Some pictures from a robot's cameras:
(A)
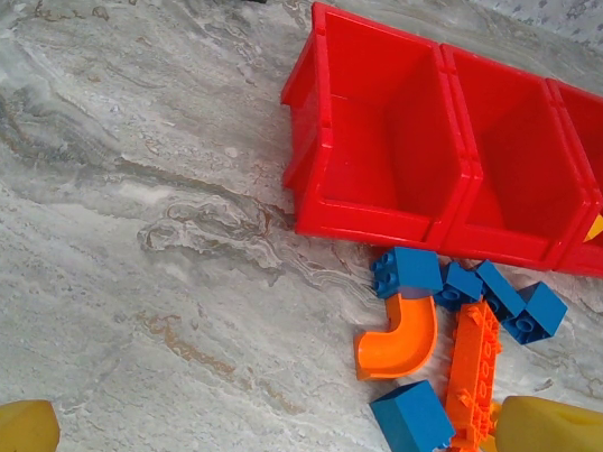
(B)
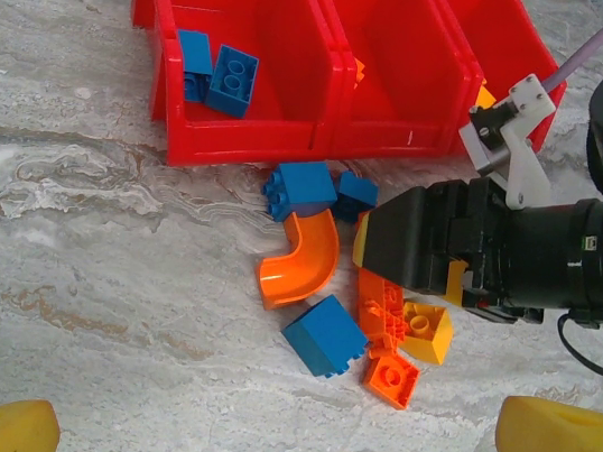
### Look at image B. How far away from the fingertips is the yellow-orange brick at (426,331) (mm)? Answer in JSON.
{"result_mm": 242}

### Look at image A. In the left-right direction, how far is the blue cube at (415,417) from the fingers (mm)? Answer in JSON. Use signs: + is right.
{"right_mm": 91}

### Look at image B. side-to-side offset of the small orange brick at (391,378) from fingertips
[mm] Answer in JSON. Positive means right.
{"right_mm": 82}

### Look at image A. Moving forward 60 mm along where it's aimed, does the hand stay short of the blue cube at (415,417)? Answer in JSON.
{"result": true}

